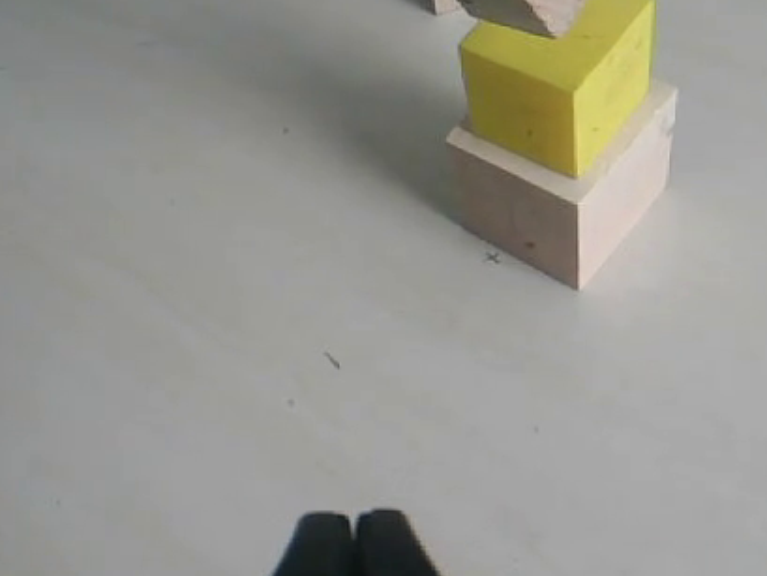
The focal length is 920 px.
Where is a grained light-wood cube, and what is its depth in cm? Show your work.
Location: (563, 224)
Edge pixels: (462, 219), (668, 173)
Size in the image = √((668 − 462)² + (219 − 173)²) = 211 px
Real size ≈ 11.1 cm
Distance = focal length × real size ÷ size in the image = 920 × 11.1 ÷ 211 = 48.4 cm
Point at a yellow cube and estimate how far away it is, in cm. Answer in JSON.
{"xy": [552, 98], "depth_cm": 39.4}
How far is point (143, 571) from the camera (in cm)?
47.2
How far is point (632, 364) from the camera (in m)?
0.467
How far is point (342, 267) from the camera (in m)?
0.535
